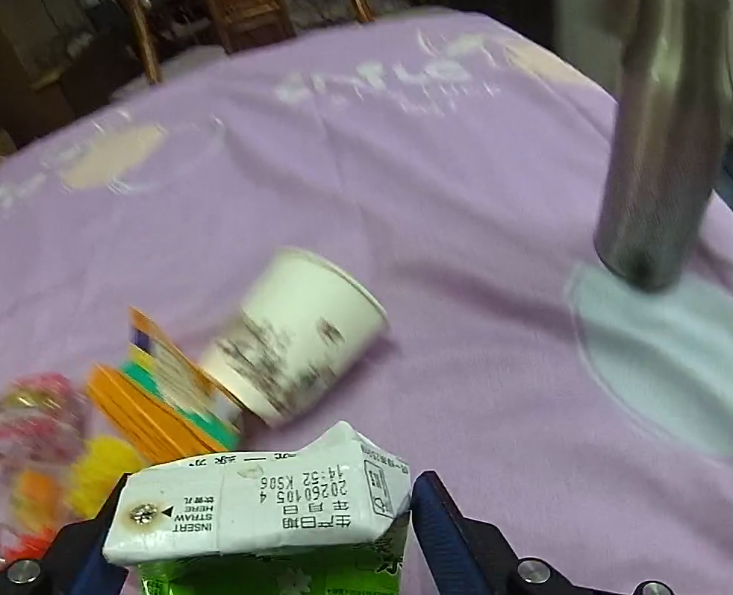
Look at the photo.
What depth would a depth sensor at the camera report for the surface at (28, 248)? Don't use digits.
sixteen inches

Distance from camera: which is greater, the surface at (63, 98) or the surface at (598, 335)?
the surface at (63, 98)

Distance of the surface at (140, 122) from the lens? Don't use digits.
twenty-two inches

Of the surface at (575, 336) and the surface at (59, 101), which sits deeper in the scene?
the surface at (59, 101)

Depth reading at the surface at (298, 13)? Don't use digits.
ninety-six inches

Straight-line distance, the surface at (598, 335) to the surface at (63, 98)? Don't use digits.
ninety-five inches

